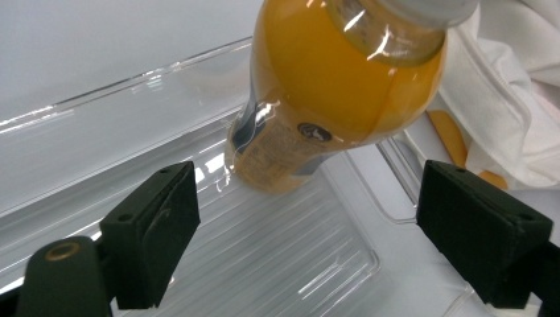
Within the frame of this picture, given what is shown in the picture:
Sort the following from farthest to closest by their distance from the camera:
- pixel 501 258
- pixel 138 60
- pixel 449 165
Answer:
pixel 138 60
pixel 449 165
pixel 501 258

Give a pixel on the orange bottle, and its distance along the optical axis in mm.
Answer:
(330,86), 75 mm

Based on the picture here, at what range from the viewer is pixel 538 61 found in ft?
0.827

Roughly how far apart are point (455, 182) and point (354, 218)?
0.473ft

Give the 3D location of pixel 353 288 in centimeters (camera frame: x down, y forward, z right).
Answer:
(9.3, 20.5, 5.3)

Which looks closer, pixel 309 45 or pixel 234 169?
pixel 309 45

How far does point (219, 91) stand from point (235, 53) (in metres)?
0.036

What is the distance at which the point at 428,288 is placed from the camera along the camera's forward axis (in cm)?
22.0

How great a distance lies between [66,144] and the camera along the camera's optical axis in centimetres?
17.9

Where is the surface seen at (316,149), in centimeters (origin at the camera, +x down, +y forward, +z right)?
(-0.3, 10.3, 1.3)

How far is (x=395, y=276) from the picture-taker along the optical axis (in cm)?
21.5

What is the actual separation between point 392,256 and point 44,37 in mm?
291

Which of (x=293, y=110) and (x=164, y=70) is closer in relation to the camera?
(x=293, y=110)

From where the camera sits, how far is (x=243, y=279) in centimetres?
18.7

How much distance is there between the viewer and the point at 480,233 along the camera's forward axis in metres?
0.072

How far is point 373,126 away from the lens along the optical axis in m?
0.079

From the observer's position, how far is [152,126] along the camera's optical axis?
19.5 cm

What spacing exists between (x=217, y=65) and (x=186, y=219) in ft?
0.525

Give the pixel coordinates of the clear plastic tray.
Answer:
[278, 252]
